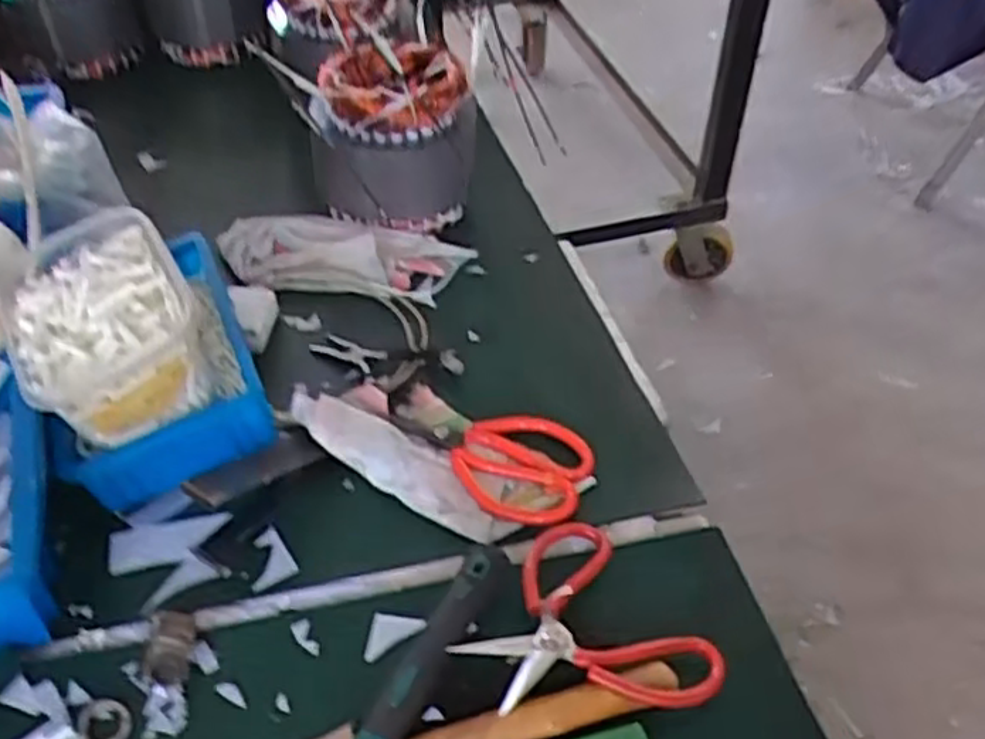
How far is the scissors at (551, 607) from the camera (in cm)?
55.3
